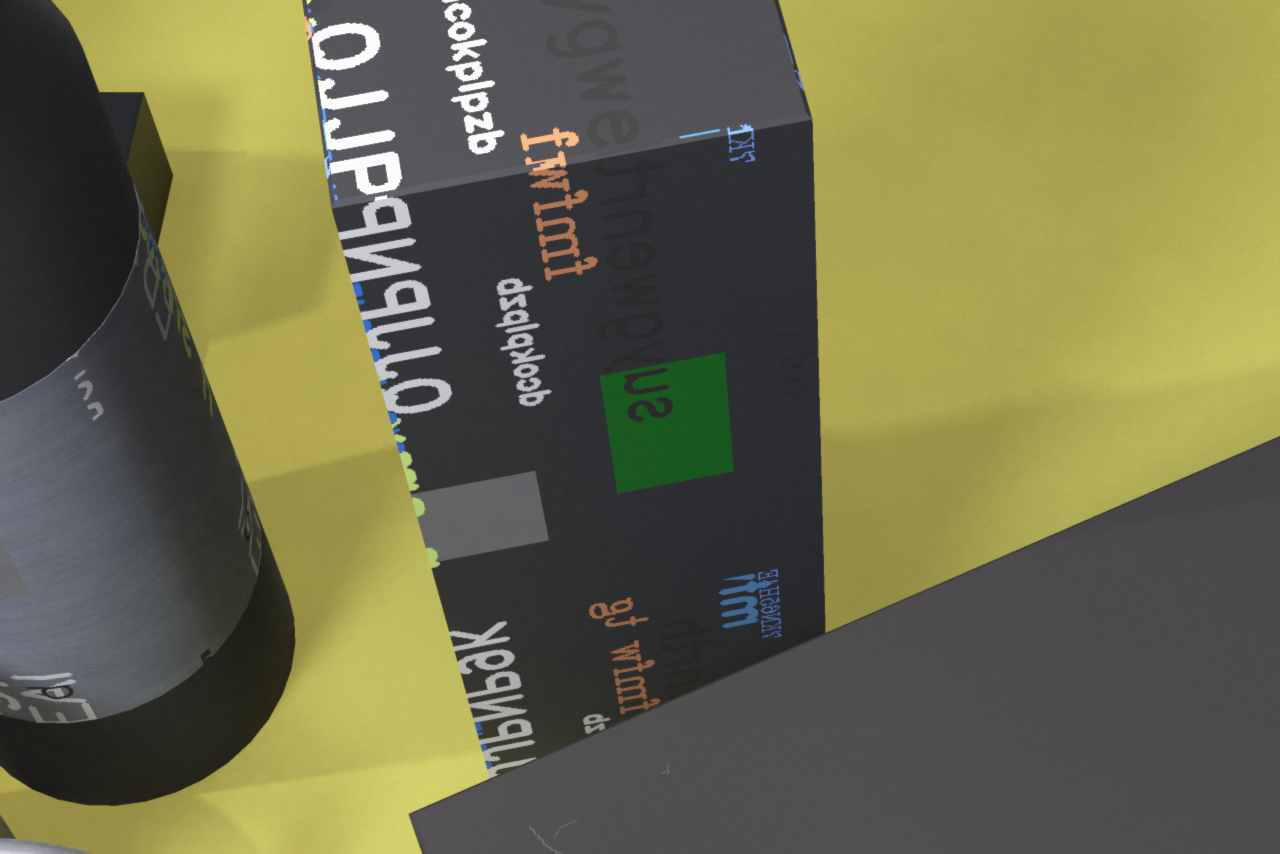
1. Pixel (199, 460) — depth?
Approximately 19.6 in
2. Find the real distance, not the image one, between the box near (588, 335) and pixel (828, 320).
Approximately 8.0 in
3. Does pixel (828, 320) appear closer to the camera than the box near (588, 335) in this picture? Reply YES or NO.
NO
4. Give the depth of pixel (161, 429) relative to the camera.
Approximately 18.7 in
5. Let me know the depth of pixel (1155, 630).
Approximately 18.9 in
